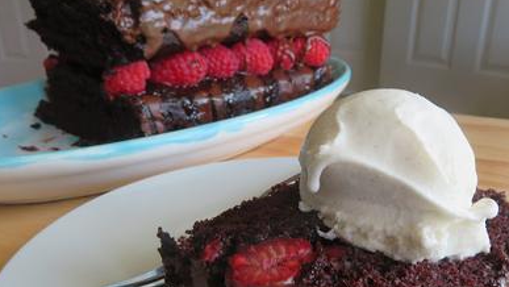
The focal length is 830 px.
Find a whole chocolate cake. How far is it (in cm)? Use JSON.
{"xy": [174, 46], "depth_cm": 39.6}
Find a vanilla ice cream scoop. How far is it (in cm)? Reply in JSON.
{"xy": [395, 177], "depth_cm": 24.6}
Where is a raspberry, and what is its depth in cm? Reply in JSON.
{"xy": [266, 279], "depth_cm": 24.1}
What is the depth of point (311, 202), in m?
0.268
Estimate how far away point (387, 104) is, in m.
0.259
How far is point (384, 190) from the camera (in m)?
0.249
